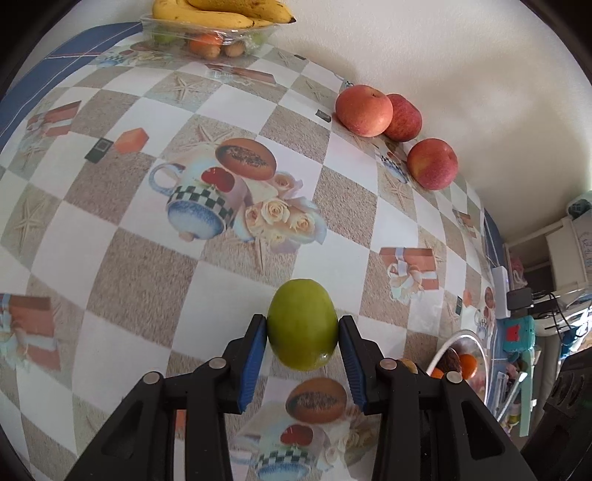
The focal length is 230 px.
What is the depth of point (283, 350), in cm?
10.9
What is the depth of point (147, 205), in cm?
13.1
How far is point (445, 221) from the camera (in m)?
0.289
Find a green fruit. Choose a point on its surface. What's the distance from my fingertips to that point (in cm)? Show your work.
Where the fingertips would meet: pixel (299, 319), depth ≈ 13.1 cm
Green fruit: pixel (300, 316), depth ≈ 10.7 cm
Forward = object depth - fingertip depth = 10.7 - 13.1 = -2.4 cm
Right of the fingertips ≈ 0.1 cm
Down from the fingertips ≈ -0.8 cm
Distance = √(forward² + right² + down²) = √((-2.4)² + 0.1² + (-0.8)²) = 2.5 cm
